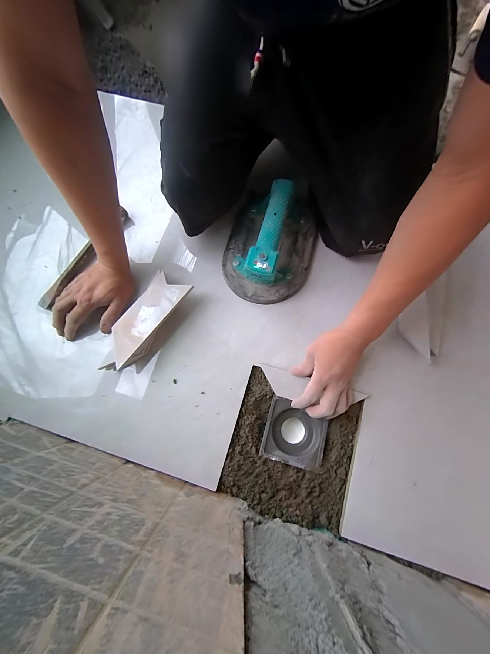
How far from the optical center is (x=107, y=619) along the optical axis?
151 mm

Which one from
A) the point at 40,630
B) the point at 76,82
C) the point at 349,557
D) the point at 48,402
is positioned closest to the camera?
the point at 40,630

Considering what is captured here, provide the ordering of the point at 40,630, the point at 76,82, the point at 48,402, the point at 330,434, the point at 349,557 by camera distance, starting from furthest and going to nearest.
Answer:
the point at 48,402, the point at 330,434, the point at 349,557, the point at 76,82, the point at 40,630

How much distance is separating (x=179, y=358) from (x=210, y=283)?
15.3 cm

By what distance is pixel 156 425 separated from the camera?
393mm

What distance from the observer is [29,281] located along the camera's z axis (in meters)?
0.774

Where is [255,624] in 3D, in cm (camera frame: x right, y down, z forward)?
(0.8, 23.2, 18.5)

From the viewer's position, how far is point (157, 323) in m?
0.399

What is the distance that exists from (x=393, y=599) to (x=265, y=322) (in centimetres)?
37.5

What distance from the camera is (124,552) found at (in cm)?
20.6

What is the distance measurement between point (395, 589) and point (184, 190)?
0.609 m

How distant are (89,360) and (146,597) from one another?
916mm

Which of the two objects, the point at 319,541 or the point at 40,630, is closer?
the point at 40,630

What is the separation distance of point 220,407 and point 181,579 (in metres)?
0.216

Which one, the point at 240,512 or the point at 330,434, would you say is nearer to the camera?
the point at 240,512

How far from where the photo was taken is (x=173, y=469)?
370mm

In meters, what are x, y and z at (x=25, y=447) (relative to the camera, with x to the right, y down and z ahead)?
(-0.302, 0.165, 0.326)

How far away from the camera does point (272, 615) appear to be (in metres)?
0.198

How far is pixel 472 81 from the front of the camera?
20.3 cm

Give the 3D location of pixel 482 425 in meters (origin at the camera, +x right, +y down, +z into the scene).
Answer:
(0.391, 0.162, 0.390)

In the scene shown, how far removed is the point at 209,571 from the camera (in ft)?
0.700

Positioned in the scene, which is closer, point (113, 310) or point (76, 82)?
point (76, 82)

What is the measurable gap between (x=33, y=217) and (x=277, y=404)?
1.043 metres
